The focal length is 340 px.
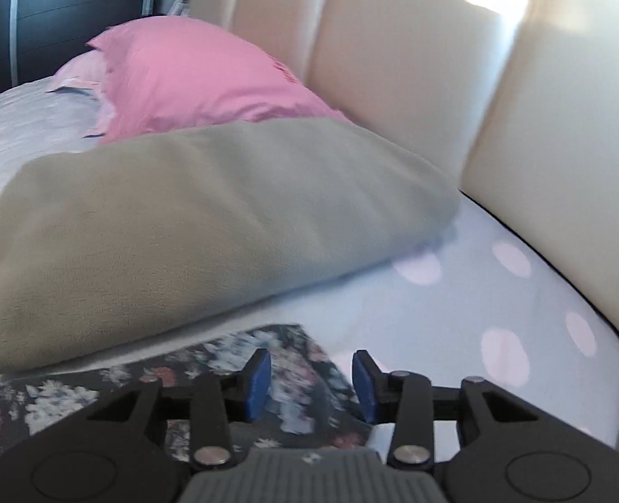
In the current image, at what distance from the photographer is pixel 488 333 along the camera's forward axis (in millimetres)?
299

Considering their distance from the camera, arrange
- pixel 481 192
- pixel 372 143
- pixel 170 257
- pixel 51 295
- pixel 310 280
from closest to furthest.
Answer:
pixel 51 295
pixel 170 257
pixel 310 280
pixel 372 143
pixel 481 192

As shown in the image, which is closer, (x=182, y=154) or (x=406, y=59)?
(x=182, y=154)

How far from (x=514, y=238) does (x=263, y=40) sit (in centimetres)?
79.9

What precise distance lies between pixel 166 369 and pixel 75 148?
0.446 m

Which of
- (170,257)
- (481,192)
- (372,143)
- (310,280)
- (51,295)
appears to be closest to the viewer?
(51,295)

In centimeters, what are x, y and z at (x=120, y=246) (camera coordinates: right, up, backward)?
(-13.8, 0.6, -22.0)

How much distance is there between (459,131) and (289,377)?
0.479 m

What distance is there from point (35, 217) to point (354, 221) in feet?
0.949

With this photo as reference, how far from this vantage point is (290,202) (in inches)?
11.68

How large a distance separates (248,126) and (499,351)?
369 millimetres

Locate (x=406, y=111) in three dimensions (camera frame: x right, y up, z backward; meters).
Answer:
(0.175, 0.261, -0.568)

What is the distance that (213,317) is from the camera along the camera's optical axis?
254 millimetres

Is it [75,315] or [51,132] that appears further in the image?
[51,132]

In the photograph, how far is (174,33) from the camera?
1.672 ft

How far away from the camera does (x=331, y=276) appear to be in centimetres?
29.5

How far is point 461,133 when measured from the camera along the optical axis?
498 mm

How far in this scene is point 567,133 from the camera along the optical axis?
0.351m

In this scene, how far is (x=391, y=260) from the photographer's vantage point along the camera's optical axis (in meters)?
0.353

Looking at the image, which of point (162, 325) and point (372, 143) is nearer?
point (162, 325)

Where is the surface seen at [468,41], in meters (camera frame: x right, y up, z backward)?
(0.248, 0.341, -0.419)

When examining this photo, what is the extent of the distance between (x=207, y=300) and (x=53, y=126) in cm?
59.7

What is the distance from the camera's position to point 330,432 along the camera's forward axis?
0.664 feet
